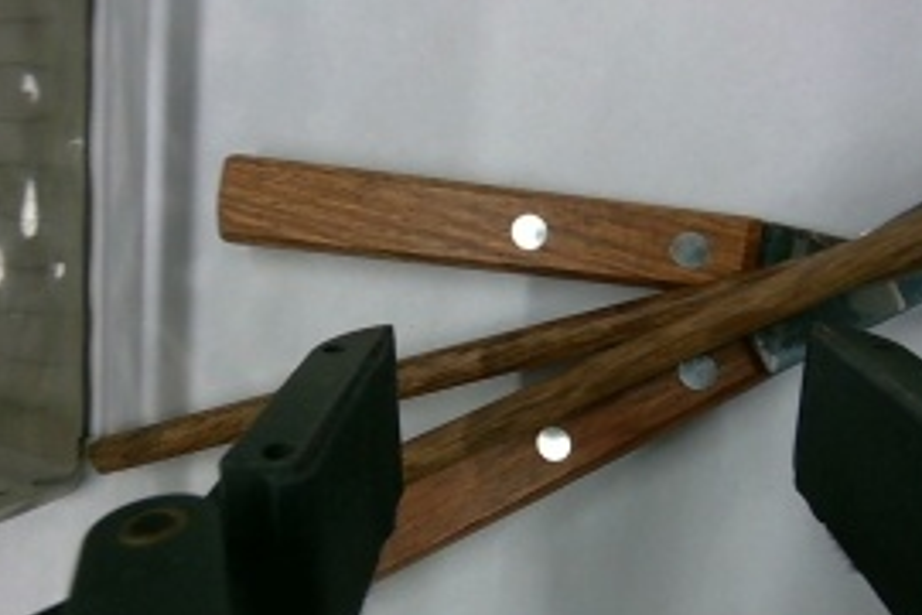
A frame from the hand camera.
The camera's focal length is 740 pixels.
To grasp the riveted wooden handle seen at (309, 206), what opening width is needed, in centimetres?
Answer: 1.4
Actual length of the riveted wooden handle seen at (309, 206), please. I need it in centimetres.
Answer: 9.7
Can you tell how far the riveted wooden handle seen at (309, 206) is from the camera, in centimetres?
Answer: 13.5
